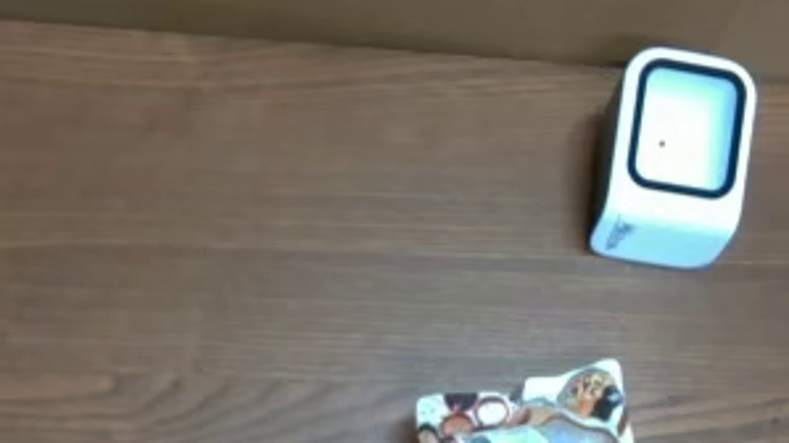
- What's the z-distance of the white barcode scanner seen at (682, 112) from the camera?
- 21.7 in.
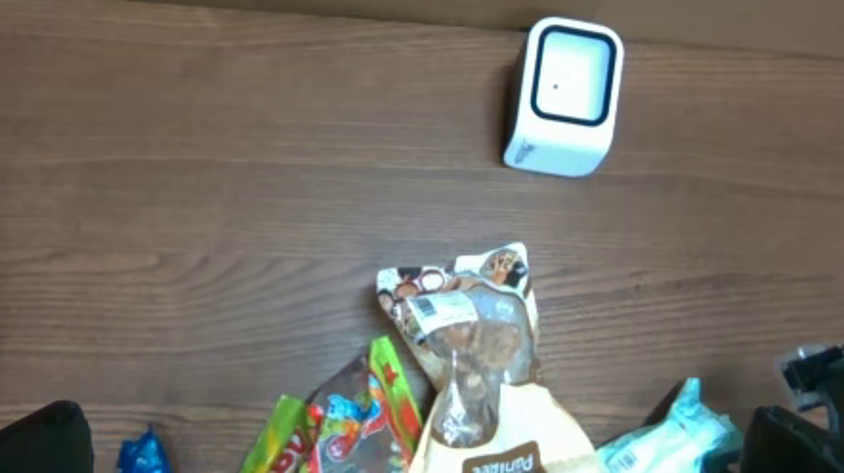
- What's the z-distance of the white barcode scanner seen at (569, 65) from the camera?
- 21.7 in.
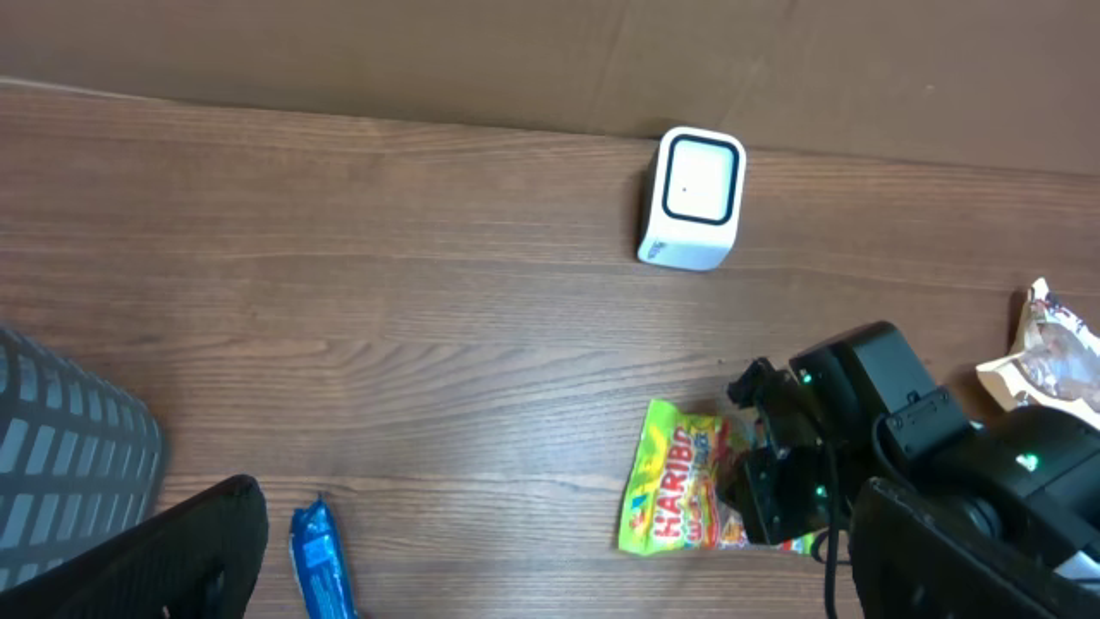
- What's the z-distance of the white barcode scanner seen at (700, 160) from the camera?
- 21.7 in.
